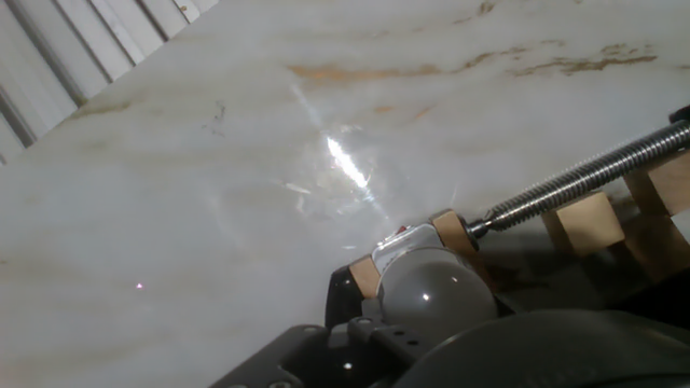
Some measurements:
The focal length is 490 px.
the spot at pixel (234, 309) z distance from camera - 12.4 inches
closer to viewer the spot at pixel (387, 186) vs the spot at pixel (405, 282) - the spot at pixel (405, 282)
the spot at pixel (384, 59) depth - 12.4 inches
the spot at pixel (576, 272) range from camera - 12.0 inches
the spot at pixel (198, 261) to the spot at pixel (576, 272) straight line - 9.4 inches
measured depth of the spot at pixel (602, 188) - 12.0 inches
camera range to the spot at pixel (198, 261) - 12.5 inches
